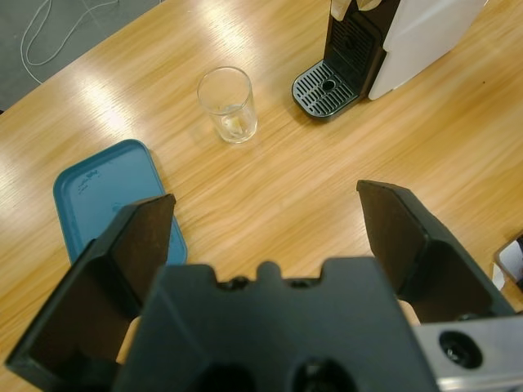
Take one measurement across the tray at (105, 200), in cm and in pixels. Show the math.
Physical size ≈ 17.5 cm
Opposite edges: (60, 222), (150, 154)
Size in pixels = √((150 - 60)² + (222 - 154)²) = 113 px
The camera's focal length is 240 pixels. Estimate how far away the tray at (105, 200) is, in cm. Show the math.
Depth = focal length · physical size / size in pixels = 240 · 17.5 / 113 = 37.2 cm
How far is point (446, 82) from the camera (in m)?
0.373
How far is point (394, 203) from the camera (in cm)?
9.1
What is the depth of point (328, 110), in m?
0.358
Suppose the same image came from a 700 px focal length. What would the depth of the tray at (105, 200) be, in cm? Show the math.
Depth = focal length · physical size / size in pixels = 700 · 17.5 / 113 = 108.4 cm
